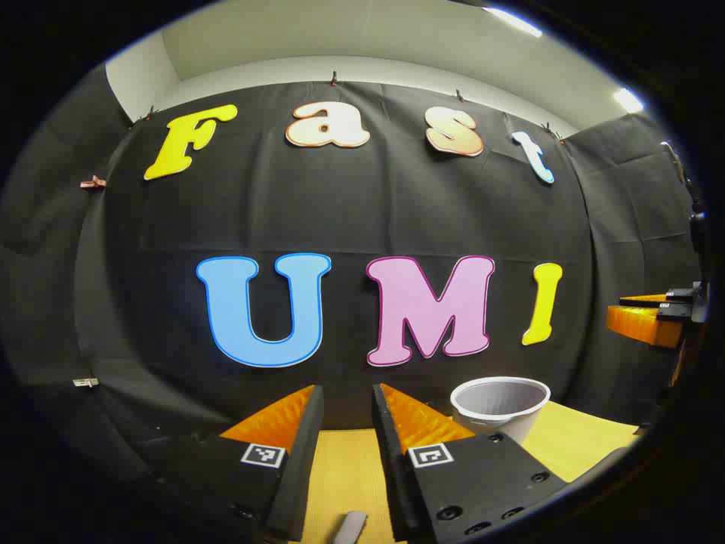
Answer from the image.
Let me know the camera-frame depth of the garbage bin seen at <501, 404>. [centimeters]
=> 46.0 centimeters from the camera.
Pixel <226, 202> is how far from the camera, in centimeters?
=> 52.5 centimeters from the camera.
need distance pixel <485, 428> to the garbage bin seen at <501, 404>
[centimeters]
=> Looks like 19.0 centimeters.
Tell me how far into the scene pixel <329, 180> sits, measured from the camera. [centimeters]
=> Around 57.0 centimeters.
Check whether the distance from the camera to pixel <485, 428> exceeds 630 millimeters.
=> No.
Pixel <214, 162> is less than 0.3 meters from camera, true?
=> No.
